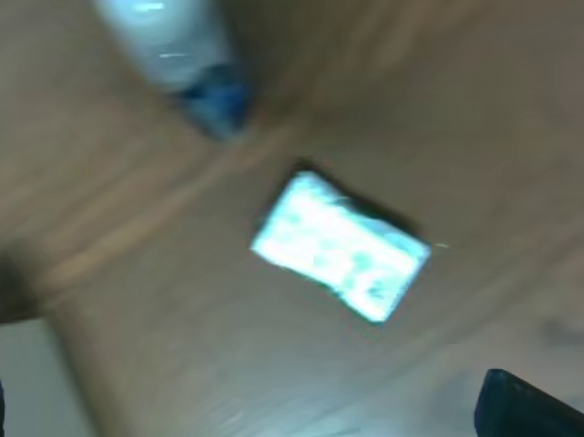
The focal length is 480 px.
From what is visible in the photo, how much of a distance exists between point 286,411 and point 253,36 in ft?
0.820

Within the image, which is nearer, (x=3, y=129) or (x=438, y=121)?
(x=438, y=121)

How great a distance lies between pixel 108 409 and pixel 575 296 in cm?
30.2

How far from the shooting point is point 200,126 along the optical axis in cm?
29.9

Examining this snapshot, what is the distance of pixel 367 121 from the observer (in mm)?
318

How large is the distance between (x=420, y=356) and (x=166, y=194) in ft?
0.637

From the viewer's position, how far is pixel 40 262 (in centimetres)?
32.4

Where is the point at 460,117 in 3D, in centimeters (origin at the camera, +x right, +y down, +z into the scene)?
(10.4, -6.3, 31.4)

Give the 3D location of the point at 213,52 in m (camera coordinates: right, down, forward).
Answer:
(-0.038, -0.080, 0.230)

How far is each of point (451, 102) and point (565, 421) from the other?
0.267 m

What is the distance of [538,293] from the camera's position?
300 millimetres

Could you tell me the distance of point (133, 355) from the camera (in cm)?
31.3

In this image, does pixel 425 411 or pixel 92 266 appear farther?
pixel 92 266

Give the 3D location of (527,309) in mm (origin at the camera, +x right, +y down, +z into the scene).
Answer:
(138, 54, 300)

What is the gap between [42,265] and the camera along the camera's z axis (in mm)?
324

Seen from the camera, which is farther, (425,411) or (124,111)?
(124,111)

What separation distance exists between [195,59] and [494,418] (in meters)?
0.192

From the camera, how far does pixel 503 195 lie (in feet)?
1.009

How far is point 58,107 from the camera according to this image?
33.5 cm

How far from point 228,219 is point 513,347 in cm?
19.1

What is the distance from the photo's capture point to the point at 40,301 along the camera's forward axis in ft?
1.053
